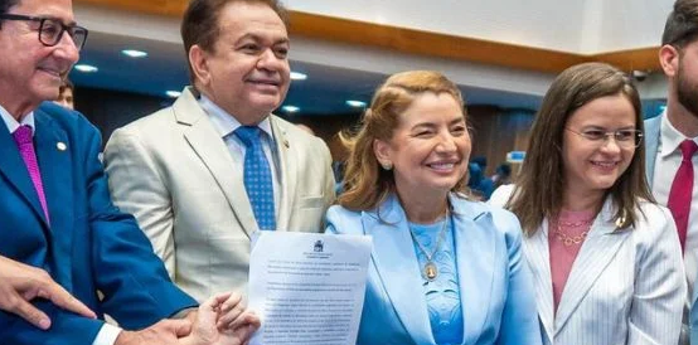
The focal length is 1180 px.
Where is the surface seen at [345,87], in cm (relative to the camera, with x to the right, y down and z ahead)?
(-3, -82, 1130)

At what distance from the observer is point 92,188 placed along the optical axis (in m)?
2.38

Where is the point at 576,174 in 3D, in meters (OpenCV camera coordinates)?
(0.51, 0.00, 2.69)

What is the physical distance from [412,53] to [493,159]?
2.43m

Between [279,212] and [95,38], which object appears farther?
[95,38]

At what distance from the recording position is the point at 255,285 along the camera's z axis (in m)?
2.15

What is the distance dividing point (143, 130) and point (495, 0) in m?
7.99

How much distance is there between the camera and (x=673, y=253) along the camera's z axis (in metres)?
2.65

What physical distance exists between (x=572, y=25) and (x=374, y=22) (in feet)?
6.58

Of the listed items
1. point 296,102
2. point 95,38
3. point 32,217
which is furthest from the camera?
point 296,102

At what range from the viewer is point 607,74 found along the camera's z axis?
2678 mm

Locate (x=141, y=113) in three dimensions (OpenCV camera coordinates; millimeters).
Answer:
(-2500, -706, 14090)

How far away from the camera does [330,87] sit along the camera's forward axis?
11.4 metres

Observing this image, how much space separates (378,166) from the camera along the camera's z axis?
2.60 meters

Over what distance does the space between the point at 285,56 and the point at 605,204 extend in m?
0.80

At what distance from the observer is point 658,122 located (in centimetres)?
300

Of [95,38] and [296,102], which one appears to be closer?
[95,38]

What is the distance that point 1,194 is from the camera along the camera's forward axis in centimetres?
215

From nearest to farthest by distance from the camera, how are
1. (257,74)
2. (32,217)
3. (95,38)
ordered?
(32,217) < (257,74) < (95,38)

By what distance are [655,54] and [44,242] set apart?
7978 millimetres

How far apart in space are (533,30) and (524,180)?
7808mm

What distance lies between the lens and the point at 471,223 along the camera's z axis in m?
2.55
